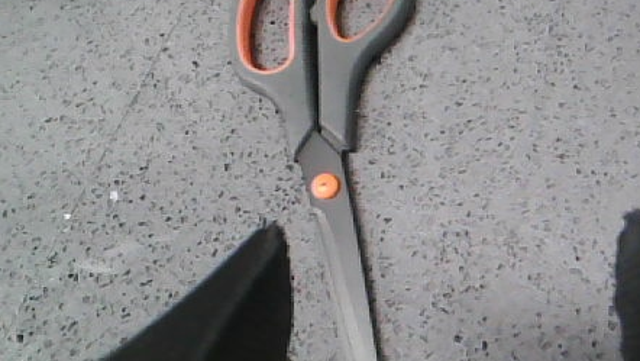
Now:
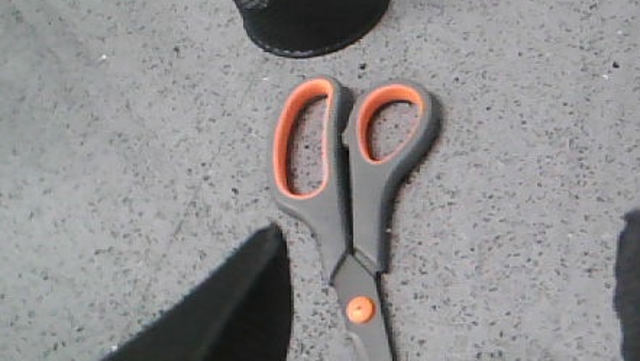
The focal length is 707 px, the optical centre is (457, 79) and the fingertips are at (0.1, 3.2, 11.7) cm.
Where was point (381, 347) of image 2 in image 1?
[346, 223]
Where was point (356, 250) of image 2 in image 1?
[323, 127]
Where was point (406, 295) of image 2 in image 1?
[373, 173]
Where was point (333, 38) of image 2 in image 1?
out of view
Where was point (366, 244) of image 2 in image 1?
[333, 122]
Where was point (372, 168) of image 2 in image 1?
[342, 47]
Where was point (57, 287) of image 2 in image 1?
[6, 154]
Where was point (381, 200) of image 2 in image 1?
[350, 80]
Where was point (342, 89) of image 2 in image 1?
out of view
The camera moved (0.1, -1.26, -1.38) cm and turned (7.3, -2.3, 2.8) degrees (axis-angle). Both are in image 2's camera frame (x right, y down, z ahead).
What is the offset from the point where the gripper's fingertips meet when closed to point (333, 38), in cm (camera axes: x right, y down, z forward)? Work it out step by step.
Match in image 1: out of view, so can't triangulate
Estimated depth ≈ 36.7 cm
Right of the camera = (x - centre x) · depth / focal length = (333 - 457) · 36.7 / 707 = -6.4 cm
Down from the camera = (y - centre y) · depth / focal length = (38 - 79) · 36.7 / 707 = -2.1 cm
Offset = (right, down, depth) - fingertips = (-6.4, -2.1, 36.7) - (0.1, 3.2, 11.7) = (-6.5, -5.3, 25.0) cm
Between the fingers? no
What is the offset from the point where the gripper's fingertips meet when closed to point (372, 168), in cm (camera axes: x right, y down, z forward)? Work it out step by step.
Match in image 1: (342, 47)
Lens distortion: small
Without the rotation = (342, 47) rotated by (-7.3, 2.3, -2.8) degrees = (371, 142)
Parallax in y = 142 - 168 = -26 px
Pixels from centre = 142 - 79 = 63 px
Depth = (focal length · move down - pixels from centre · move ahead) / parallax = (707 · (-1.26) - 63 · (-1.38)) / (-26) = (-890.82 - (-86.94)) / (-26) = -803.88 / (-26) = 30.9 cm
Right of the camera = (x - centre x) · depth / focal length = (372 - 457) · 30.9 / 707 = -3.7 cm
Down from the camera = (y - centre y) · depth / focal length = (168 - 79) · 30.9 / 707 = 3.9 cm
Offset = (right, down, depth) - fingertips = (-3.7, 3.9, 30.9) - (0.1, 3.2, 11.7) = (-3.8, 0.7, 19.2) cm
Between the fingers? no
